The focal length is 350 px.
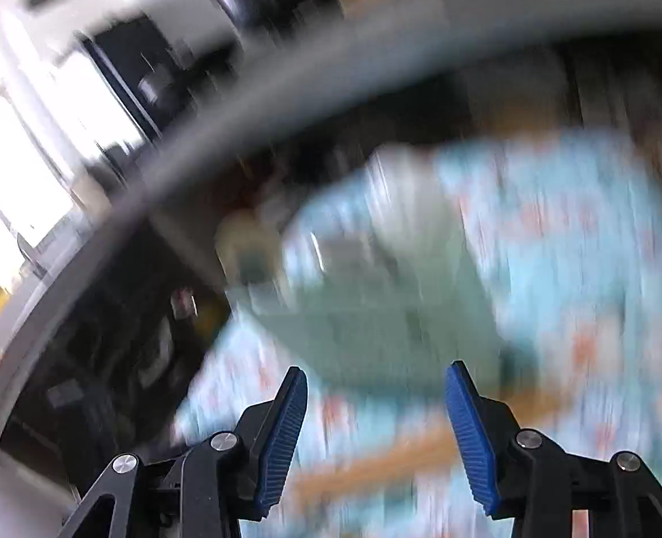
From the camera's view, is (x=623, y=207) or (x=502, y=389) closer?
(x=502, y=389)

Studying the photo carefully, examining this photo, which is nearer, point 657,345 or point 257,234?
point 657,345

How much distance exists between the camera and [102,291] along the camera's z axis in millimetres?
1239

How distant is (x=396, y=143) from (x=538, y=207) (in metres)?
0.61

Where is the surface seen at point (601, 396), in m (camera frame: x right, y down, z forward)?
(0.180, 0.085, 0.174)

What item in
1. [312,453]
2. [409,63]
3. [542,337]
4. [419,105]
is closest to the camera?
[542,337]

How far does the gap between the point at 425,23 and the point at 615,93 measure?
0.45 metres

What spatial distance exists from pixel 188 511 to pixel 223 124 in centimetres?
62.5

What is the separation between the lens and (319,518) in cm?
23.7

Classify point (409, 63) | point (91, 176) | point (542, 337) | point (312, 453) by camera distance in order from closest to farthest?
point (542, 337), point (312, 453), point (409, 63), point (91, 176)

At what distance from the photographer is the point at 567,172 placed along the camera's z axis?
32.1cm

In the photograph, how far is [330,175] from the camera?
3.011 feet

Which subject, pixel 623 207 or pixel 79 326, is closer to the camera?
pixel 623 207

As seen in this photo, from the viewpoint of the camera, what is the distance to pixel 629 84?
414 mm

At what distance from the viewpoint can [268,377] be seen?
38.4cm

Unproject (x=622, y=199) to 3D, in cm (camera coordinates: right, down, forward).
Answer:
(29.1, -7.7, 26.0)

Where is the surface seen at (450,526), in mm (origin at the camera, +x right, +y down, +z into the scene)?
(76, 175, 181)

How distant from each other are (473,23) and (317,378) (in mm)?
435

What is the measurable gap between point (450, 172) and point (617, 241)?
240 mm

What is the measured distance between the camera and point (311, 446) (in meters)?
0.30

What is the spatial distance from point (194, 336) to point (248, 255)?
45.96 inches

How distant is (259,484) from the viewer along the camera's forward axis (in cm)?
6.5

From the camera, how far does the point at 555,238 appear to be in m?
0.28
